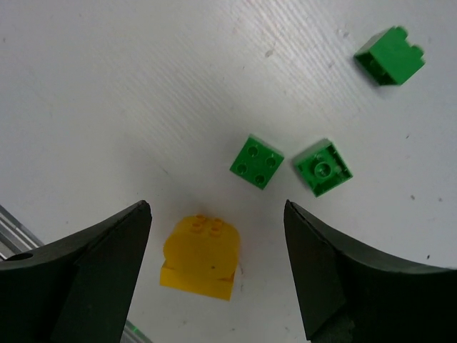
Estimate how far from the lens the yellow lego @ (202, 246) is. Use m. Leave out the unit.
0.229
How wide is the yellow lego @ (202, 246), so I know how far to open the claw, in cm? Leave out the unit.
6.2
